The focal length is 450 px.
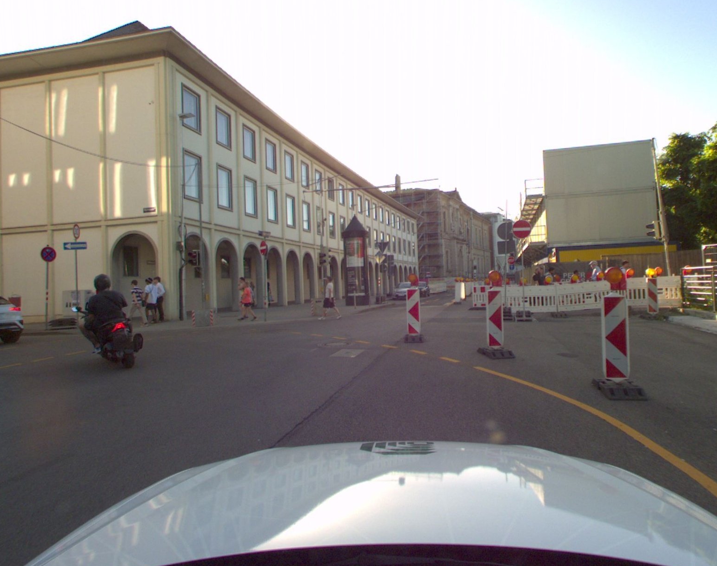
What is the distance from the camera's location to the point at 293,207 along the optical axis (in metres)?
31.5

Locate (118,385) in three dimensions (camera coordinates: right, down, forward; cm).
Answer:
(-352, 150, 703)

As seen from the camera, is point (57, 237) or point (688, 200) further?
point (688, 200)

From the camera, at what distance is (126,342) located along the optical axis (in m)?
8.01

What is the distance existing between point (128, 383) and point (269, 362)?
2.19 m

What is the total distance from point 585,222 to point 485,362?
21534 millimetres

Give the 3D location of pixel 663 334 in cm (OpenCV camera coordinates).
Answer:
(693, 115, 972)

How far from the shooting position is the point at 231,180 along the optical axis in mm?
24119

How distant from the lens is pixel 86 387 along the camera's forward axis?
709 cm

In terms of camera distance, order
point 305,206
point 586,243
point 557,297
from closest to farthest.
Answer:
point 557,297 → point 586,243 → point 305,206

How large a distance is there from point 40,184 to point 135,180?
4.85 metres

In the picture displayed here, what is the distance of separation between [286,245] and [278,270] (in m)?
1.80

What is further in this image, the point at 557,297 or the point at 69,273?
the point at 69,273

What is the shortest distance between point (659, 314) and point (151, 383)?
1360 centimetres

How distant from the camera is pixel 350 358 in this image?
849cm

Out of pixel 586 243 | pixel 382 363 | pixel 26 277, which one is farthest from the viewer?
pixel 586 243

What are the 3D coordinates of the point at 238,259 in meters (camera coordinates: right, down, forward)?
(-6.24, -1.29, 24.51)

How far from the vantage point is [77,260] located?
20.6 m

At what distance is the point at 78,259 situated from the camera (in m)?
20.6

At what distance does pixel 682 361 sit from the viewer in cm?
690

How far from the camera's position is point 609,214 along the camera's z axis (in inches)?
982

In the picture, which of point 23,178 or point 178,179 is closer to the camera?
point 178,179

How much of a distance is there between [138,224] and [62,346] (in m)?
8.79
